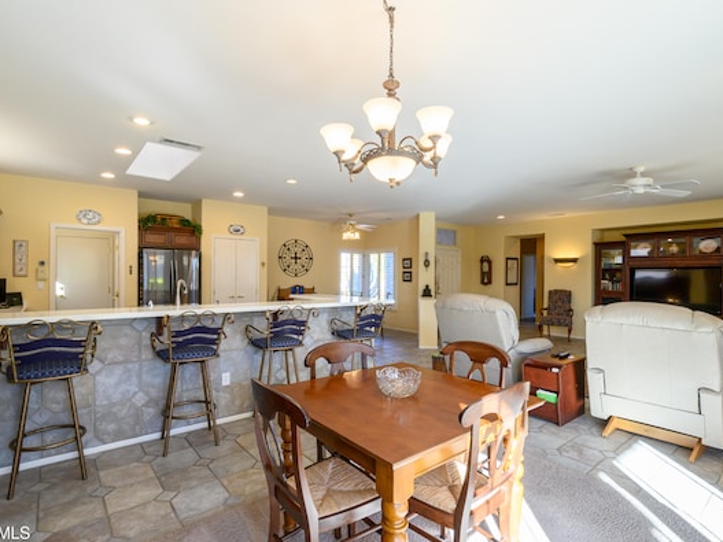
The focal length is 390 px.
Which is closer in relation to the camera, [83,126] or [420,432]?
[420,432]

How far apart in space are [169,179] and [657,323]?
559cm

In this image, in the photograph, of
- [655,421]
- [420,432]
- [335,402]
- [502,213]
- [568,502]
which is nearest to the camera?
[420,432]

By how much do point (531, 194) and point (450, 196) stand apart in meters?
1.23

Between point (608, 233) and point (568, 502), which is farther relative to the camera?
point (608, 233)

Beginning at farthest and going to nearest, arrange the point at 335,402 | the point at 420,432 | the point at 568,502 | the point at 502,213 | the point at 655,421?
the point at 502,213, the point at 655,421, the point at 568,502, the point at 335,402, the point at 420,432

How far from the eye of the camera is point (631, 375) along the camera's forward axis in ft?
10.4

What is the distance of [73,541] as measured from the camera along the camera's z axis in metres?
2.09

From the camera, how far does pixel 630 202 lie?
6.60 metres

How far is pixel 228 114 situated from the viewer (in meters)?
3.17

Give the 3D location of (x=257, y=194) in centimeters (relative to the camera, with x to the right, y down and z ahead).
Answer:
(-163, -121, 621)

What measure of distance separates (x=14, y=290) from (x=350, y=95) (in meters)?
5.40

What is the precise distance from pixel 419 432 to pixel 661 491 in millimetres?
2034

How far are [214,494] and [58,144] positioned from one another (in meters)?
3.66

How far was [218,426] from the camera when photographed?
3617mm

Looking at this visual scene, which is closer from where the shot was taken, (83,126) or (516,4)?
(516,4)

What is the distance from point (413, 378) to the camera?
2024 millimetres

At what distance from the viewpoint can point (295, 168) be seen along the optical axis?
471 cm

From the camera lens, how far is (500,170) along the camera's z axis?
4.73m

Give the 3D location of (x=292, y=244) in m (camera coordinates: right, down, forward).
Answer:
(-1.50, -0.58, 8.73)

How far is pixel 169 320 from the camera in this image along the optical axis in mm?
3125

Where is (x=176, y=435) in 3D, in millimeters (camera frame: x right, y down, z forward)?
(-1577, 1403, 3417)

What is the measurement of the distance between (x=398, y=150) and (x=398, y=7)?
66 centimetres
